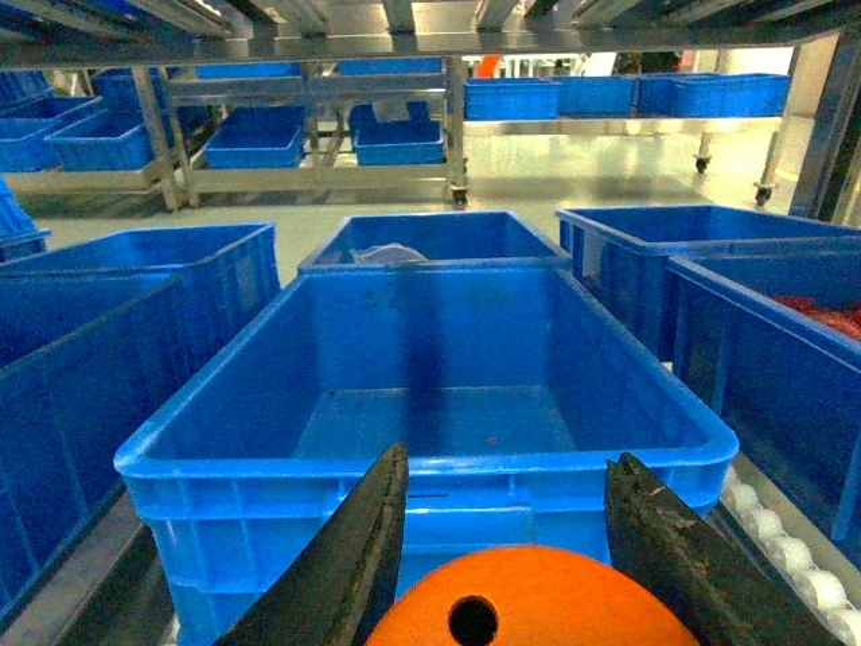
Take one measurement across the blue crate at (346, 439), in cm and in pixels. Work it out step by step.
Actual size ≈ 33.2 cm
Edge pixels: (127, 485), (667, 373)
Size in the image = √((667 - 127)² + (485 - 373)²) = 551 px
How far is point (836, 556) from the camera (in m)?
0.47
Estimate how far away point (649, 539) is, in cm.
7.8
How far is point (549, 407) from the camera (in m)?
0.66
